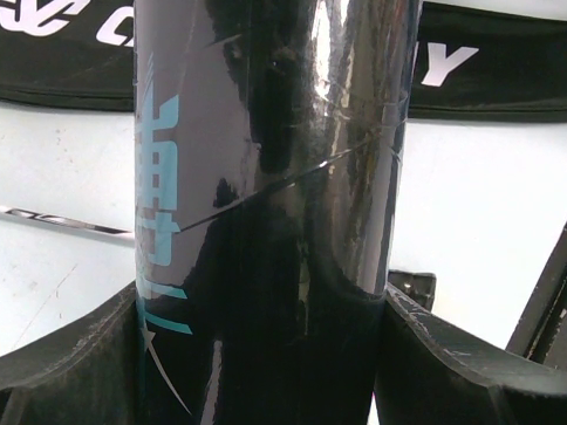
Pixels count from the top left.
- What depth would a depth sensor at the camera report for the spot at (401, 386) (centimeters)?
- ~10.8 cm.
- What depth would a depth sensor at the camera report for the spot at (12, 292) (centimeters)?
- ~36.3 cm.
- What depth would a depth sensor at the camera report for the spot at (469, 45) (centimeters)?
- ~42.6 cm.
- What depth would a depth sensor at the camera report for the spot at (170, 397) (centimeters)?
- ~10.3 cm.
